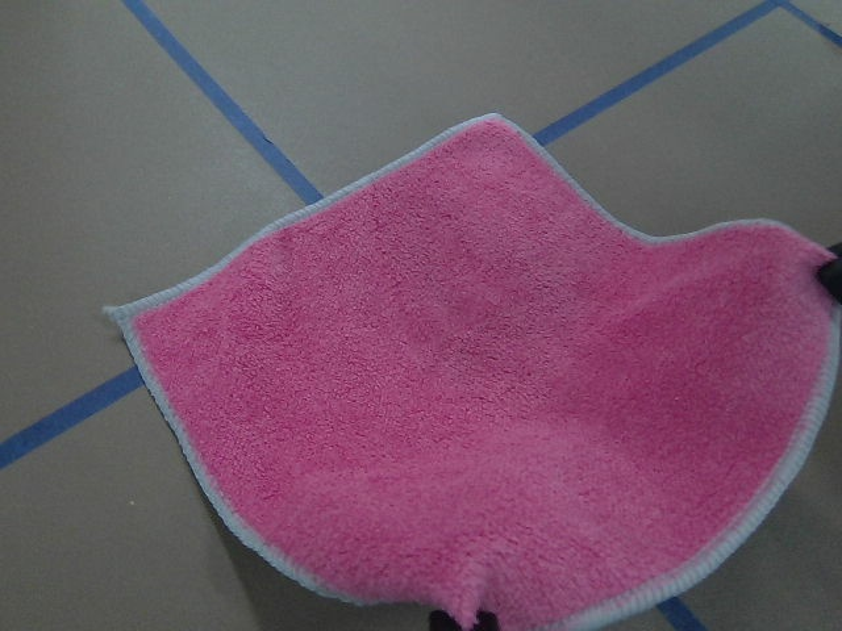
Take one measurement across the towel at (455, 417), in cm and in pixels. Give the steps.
Actual size ≈ 22.9 cm
Edge pixels: (237, 533), (800, 236)
Size in pixels = √((800 − 237)² + (533 − 236)²) = 637 px
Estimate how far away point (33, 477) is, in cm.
23.7
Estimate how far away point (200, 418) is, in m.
0.25
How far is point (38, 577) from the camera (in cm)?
22.1
